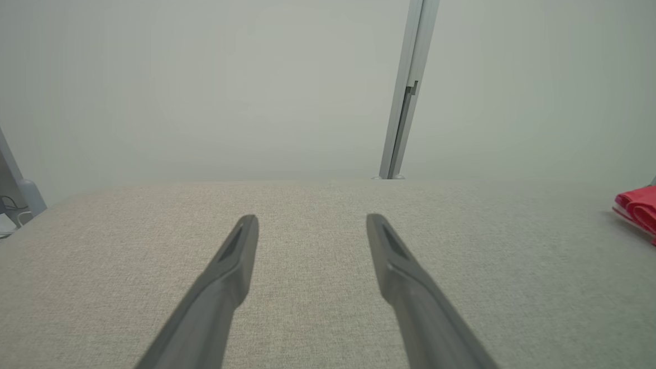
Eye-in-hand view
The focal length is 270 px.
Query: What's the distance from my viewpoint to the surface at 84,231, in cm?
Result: roughly 31.4cm
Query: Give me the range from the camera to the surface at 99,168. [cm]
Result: roughly 70.3cm
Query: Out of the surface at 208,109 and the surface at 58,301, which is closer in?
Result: the surface at 58,301
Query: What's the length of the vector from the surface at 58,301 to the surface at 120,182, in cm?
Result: roughly 61.1cm
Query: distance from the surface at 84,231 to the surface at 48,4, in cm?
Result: roughly 58.6cm
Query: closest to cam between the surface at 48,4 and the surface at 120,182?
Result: the surface at 48,4
